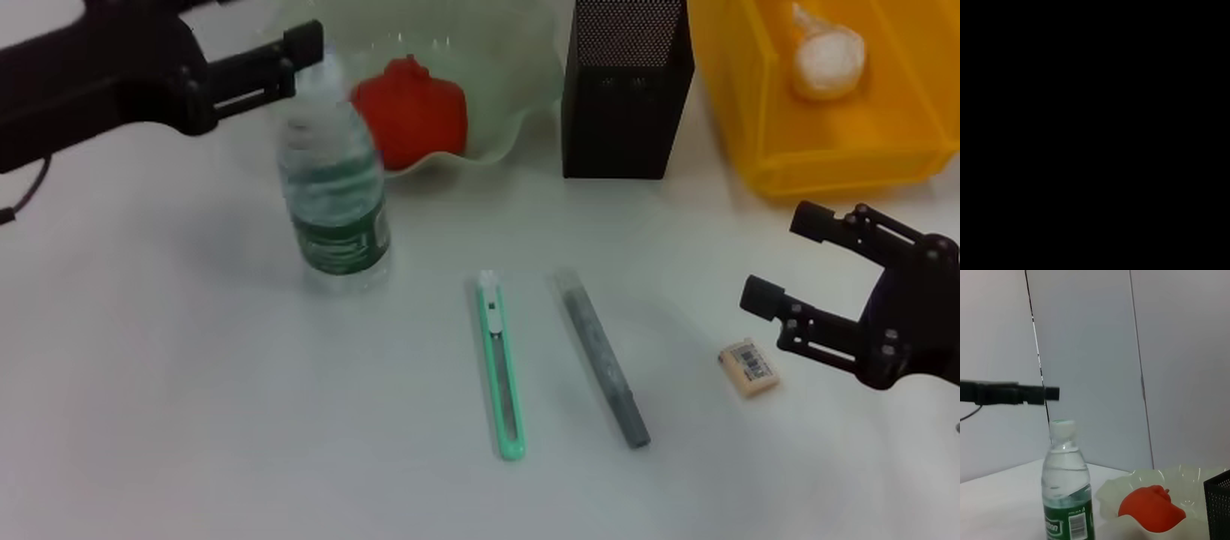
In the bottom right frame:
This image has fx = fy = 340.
The estimated distance from the bottle at pixel x=1067, y=495 to pixel x=1214, y=360 is 13 inches.
From pixel x=1049, y=292 to pixel x=1158, y=403 it is 17 inches.
Of pixel x=1049, y=292 and pixel x=1061, y=499, the lower depth value goes to pixel x=1061, y=499.
Comparing the bottle at pixel x=1067, y=495 and pixel x=1214, y=360, the smaller distance from the camera belongs to the bottle at pixel x=1067, y=495.
In this image, the depth of pixel x=1158, y=403 is roughly 26 inches.
